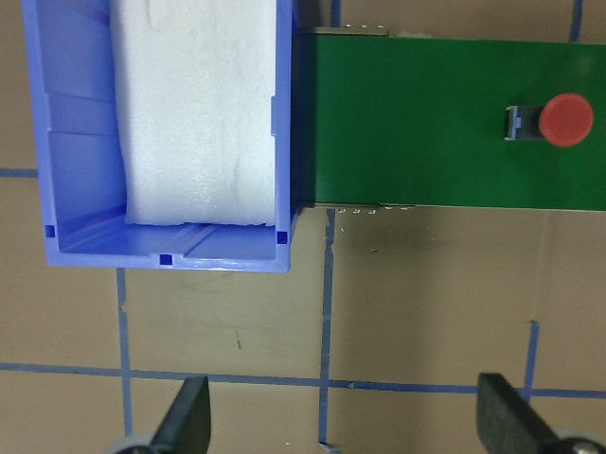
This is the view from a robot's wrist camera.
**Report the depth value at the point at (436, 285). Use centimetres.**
approximately 50.0 cm

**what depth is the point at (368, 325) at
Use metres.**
approximately 0.512 m

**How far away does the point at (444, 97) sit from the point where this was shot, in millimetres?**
approximately 392 mm

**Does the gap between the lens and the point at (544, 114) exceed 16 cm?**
yes

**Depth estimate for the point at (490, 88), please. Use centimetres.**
approximately 39.0 cm

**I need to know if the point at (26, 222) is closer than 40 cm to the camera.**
no

